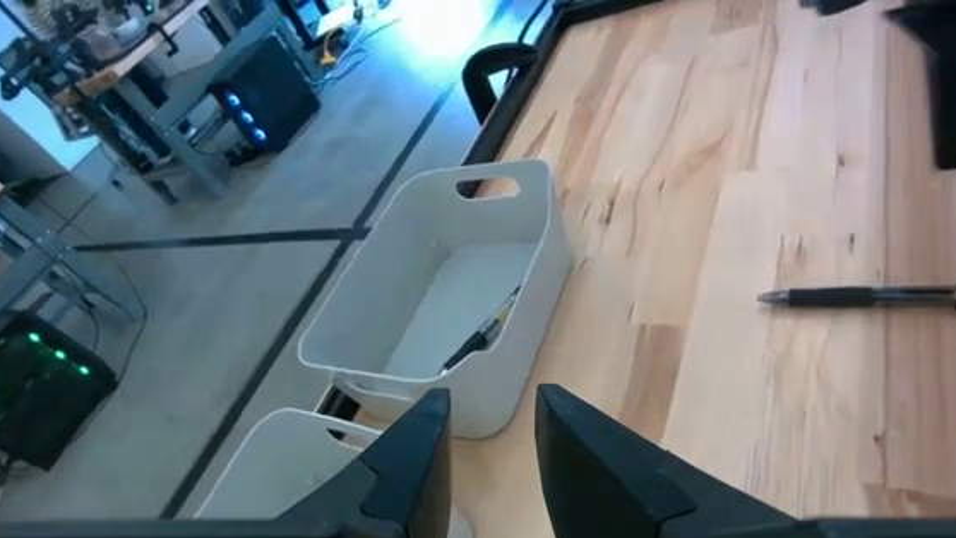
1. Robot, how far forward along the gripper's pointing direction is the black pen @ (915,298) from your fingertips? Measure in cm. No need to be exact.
18 cm.
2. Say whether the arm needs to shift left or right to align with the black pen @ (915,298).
My answer: right.
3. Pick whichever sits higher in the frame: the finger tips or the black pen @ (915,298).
The black pen @ (915,298) is higher in the frame.
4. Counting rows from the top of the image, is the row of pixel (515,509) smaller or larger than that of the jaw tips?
The row number is larger for pixel (515,509).
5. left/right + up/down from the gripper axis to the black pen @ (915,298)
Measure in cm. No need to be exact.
Shift 25 cm to the right and 4 cm down.
